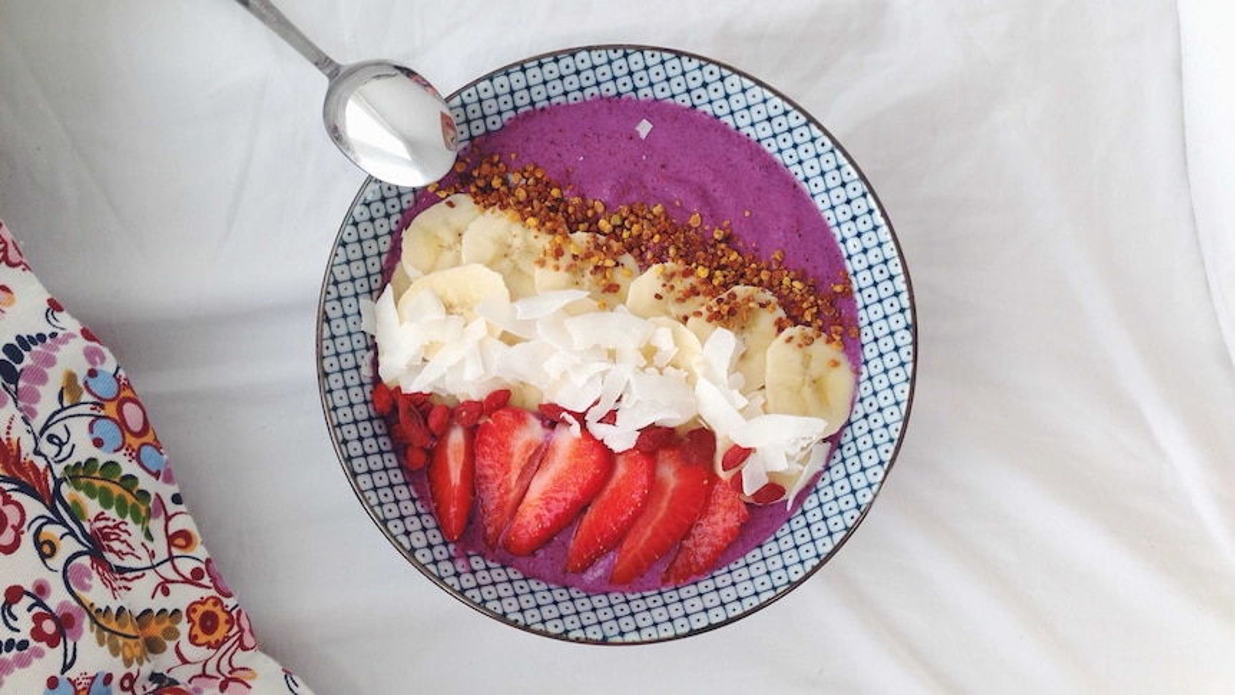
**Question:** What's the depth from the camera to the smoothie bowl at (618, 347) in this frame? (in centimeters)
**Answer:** About 39.0 centimeters

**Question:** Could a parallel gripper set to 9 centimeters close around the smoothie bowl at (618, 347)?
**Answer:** No

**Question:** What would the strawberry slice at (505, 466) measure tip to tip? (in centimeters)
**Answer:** About 3.7 centimeters

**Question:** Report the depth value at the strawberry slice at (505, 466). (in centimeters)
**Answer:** About 39.8 centimeters

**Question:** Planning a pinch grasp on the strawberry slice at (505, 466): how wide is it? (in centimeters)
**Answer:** About 1.6 centimeters

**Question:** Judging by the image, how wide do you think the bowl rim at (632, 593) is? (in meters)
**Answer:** About 0.155 meters

